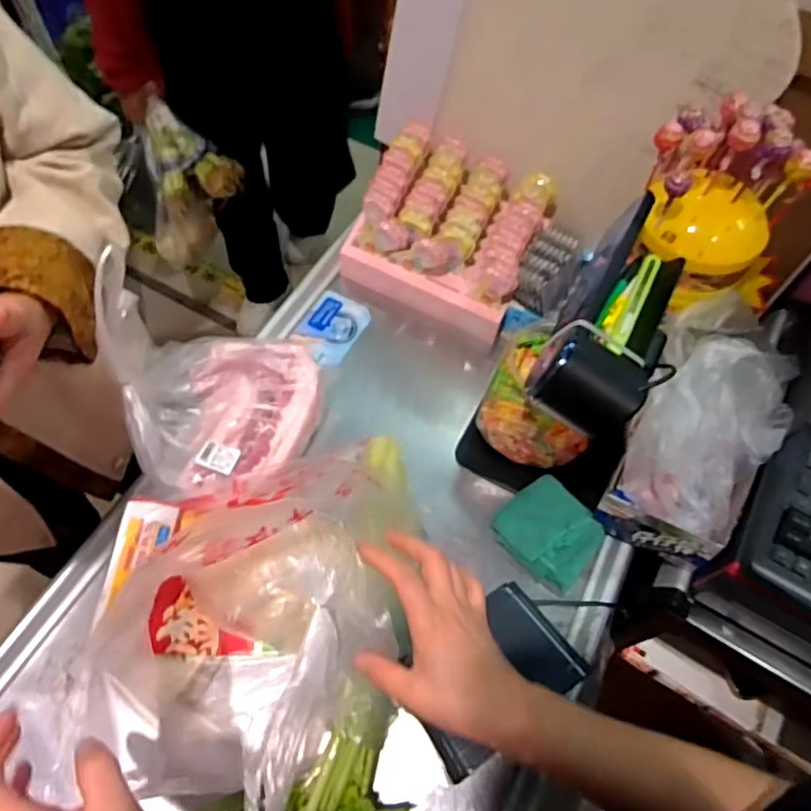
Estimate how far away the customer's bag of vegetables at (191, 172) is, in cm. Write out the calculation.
Endpoints: (156, 96), (178, 268)
True size ≈ 39.3 cm
Size in pixels = √((178 − 156)² + (268 − 96)²) = 173 px
Focal length ≈ 610 px
Depth = focal length × true size / size in pixels = 610 × 39.3 / 173 = 138.6 cm
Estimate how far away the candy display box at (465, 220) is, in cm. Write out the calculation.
Endpoints: (367, 187), (524, 260)
True size ≈ 22.7 cm
Size in pixels = √((524 − 367)² + (260 − 187)²) = 173 px
Depth = focal length × true size / size in pixels = 610 × 22.7 / 173 = 80.0 cm
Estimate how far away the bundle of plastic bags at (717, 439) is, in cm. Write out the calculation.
Endpoints: (738, 296), (623, 506)
True size ≈ 25.7 cm
Size in pixels = √((738 − 623)² + (506 − 296)²) = 239 px
Depth = focal length × true size / size in pixels = 610 × 25.7 / 239 = 65.6 cm
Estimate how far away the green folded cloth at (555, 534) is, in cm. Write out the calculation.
Endpoints: (512, 497), (588, 569)
True size ≈ 11.6 cm
Size in pixels = √((588 − 512)² + (569 − 497)²) = 105 px
Depth = focal length × true size / size in pixels = 610 × 11.6 / 105 = 67.4 cm
